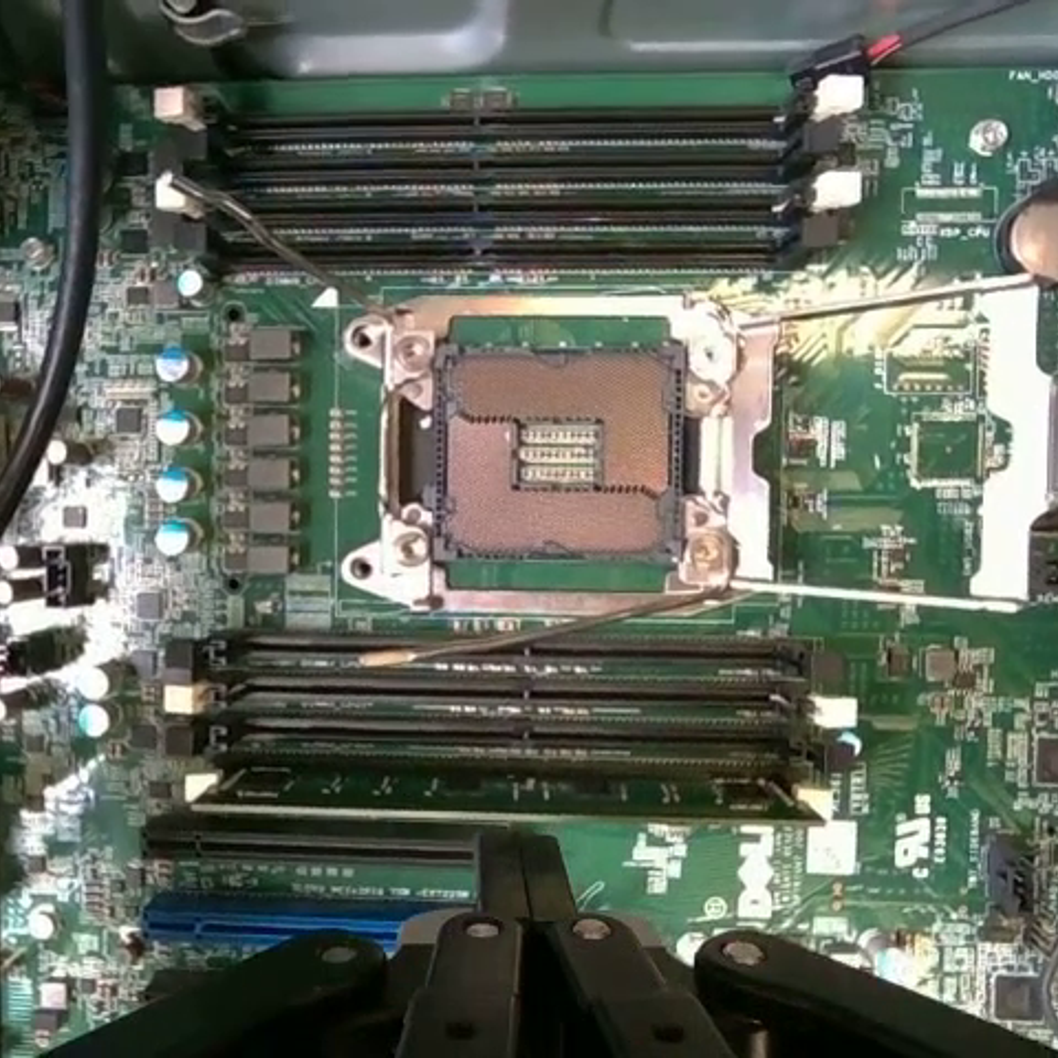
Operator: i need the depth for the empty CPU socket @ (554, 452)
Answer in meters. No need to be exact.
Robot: 0.21 m
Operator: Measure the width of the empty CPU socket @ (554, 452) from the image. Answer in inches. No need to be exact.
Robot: 2 in
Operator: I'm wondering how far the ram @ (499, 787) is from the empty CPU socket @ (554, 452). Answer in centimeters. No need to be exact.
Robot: 8 cm
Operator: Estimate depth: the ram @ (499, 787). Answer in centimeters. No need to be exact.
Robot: 20 cm
